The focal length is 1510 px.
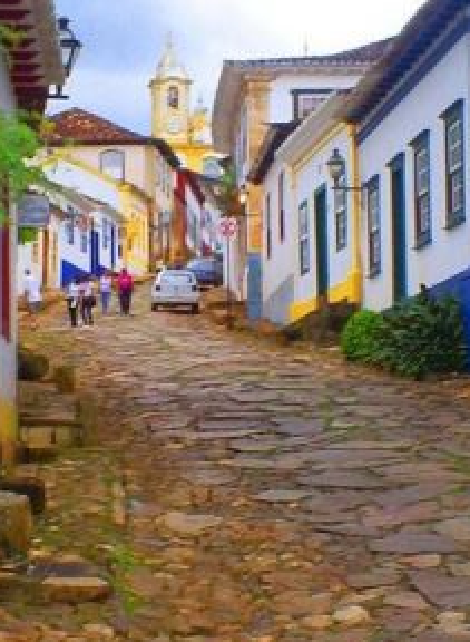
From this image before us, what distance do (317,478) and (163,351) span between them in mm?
13796

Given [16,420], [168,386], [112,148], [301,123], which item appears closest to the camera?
[16,420]

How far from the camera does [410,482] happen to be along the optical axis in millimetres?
10154

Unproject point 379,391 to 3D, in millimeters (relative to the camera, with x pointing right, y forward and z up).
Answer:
(1558, 16221, -752)

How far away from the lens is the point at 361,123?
25.5 metres

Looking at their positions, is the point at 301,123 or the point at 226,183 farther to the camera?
the point at 226,183

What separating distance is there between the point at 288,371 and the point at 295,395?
3283mm

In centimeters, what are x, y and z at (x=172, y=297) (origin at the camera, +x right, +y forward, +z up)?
(-175, 4266, 67)

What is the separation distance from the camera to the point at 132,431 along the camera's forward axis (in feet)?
44.1

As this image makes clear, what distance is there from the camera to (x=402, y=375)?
18233 mm

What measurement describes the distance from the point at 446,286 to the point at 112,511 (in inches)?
420

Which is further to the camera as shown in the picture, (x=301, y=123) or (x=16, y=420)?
(x=301, y=123)

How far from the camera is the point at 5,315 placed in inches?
516

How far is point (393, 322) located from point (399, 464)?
8098mm

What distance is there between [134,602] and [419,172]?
14.8 m

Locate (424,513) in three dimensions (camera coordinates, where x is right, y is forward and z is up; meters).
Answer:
(1.13, 9.04, -1.15)

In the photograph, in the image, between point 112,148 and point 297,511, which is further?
point 112,148

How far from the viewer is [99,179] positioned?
68.2 meters

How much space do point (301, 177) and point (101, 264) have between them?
99.9ft

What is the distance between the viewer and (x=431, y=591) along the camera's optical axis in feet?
23.6

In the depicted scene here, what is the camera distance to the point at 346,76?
38.1 metres

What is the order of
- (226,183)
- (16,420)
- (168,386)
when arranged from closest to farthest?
(16,420) → (168,386) → (226,183)

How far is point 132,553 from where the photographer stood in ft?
26.6
